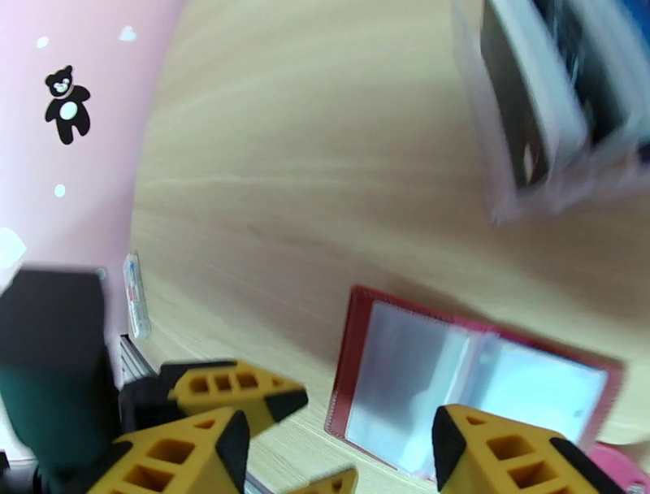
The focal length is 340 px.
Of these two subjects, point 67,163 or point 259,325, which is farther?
point 67,163

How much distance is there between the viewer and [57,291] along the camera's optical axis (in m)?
0.06

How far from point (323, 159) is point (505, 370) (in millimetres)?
168

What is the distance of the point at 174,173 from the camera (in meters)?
0.37

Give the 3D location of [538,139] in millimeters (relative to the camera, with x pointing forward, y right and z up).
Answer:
(95, 68, 39)

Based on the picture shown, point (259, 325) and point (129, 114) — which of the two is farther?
point (129, 114)

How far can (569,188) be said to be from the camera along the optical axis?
0.13m

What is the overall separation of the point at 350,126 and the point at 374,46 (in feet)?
0.20

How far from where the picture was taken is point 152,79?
1.584ft

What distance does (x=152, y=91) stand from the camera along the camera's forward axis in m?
0.48

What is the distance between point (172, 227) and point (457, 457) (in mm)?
381

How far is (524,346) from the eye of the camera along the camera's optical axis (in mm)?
139

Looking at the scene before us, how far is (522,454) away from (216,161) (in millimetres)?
324

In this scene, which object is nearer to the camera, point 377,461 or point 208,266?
point 377,461

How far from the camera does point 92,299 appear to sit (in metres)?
0.07

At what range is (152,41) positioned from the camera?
456mm

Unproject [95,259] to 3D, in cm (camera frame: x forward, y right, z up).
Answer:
(49.0, -42.8, -0.7)
